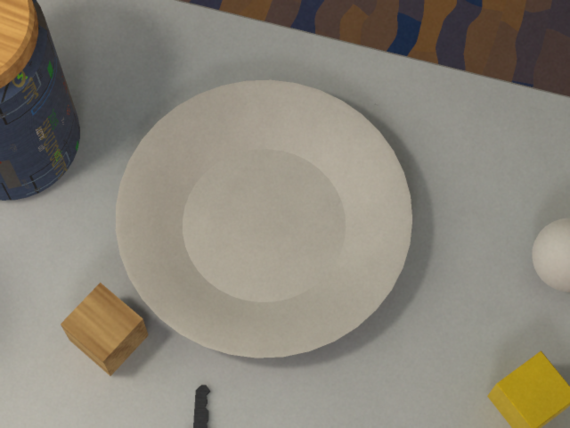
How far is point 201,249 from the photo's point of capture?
69.1 centimetres

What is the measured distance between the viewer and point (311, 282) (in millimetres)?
685

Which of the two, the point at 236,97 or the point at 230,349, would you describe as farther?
the point at 236,97

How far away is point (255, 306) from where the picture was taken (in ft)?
2.225

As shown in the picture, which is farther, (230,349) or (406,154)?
(406,154)

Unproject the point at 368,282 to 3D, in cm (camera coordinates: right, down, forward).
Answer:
(4.5, 3.7, 67.3)

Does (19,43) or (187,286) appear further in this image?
(187,286)

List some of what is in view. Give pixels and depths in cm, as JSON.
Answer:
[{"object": "block", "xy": [105, 329], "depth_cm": 64.5}]

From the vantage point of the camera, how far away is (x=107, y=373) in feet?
2.190

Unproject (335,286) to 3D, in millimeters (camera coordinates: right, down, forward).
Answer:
(27, 39, 680)

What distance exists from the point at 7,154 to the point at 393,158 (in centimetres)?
20.9

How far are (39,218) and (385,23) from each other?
3.153 ft

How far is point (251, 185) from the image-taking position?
2.312ft

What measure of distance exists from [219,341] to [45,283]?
0.346 ft

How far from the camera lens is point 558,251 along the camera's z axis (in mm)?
658

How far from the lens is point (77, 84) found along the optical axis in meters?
0.731

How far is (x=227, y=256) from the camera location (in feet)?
2.263

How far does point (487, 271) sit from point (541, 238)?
0.039 metres
